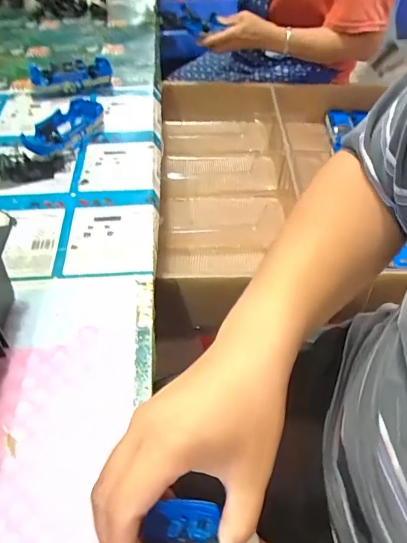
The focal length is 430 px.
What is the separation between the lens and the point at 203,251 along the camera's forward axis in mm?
760

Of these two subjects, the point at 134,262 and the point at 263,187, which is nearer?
the point at 134,262

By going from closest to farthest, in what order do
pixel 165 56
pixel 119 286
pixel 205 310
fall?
pixel 119 286
pixel 205 310
pixel 165 56

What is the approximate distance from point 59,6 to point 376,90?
0.85 m

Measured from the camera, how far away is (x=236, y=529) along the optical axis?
241 mm

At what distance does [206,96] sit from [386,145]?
893mm

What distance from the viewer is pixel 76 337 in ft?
1.36

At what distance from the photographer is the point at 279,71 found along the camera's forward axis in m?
1.10

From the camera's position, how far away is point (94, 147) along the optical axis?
64.8 centimetres

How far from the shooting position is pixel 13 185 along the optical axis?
0.58 metres

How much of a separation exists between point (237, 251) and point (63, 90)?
1.400ft

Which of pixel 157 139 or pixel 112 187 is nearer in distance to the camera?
pixel 112 187

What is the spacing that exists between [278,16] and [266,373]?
1.04 m

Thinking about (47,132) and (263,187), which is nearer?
(47,132)

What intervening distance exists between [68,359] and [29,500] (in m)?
0.12

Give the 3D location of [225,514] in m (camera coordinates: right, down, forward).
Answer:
(0.013, 0.140, 0.248)

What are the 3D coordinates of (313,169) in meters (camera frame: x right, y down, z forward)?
(0.202, -0.188, 0.790)

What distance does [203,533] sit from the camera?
278 mm

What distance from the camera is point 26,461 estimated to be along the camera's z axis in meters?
0.34

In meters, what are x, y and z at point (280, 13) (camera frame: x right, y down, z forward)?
(0.184, -0.619, 1.026)

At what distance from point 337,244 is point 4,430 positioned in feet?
1.03

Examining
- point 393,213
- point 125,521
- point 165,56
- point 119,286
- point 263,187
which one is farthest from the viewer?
point 165,56

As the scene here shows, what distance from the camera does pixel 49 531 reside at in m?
0.31
